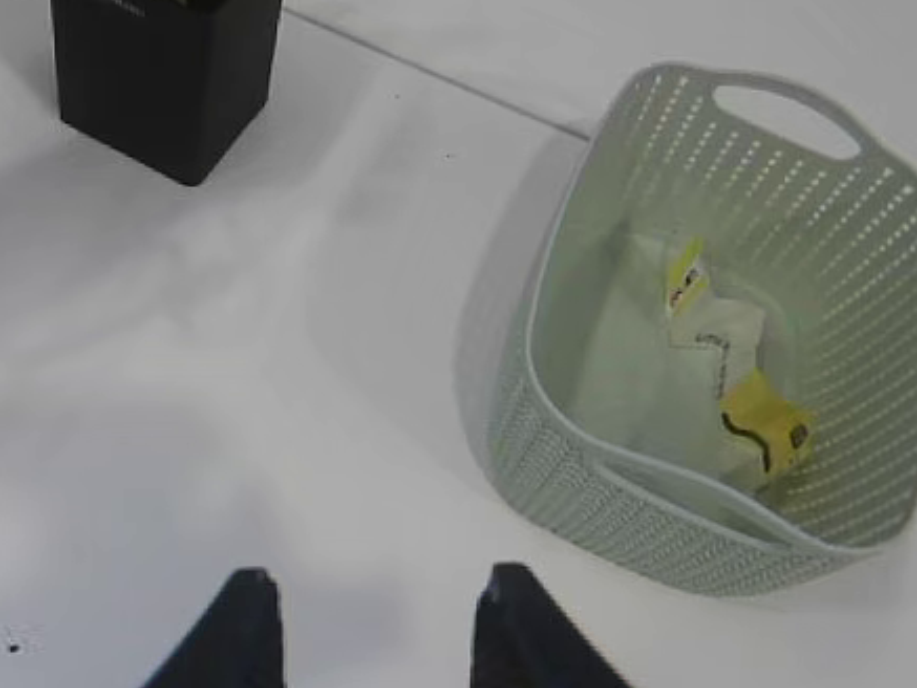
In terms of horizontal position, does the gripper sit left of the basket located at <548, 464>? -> yes
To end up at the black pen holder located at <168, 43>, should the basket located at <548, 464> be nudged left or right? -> left
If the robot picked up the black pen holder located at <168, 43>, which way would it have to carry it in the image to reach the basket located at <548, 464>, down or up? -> down
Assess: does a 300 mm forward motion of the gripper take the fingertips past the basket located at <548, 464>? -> yes
